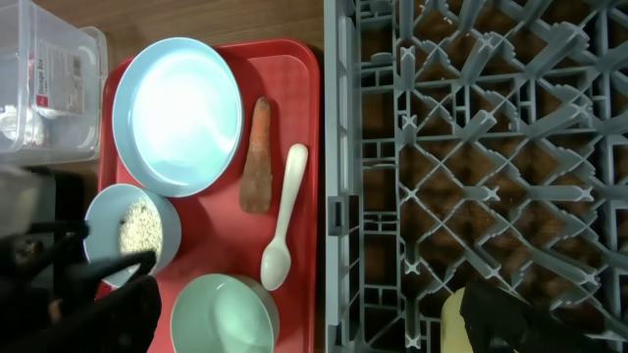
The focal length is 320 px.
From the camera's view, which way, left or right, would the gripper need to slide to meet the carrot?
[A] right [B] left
[B]
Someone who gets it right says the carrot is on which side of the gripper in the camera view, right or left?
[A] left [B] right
[A]
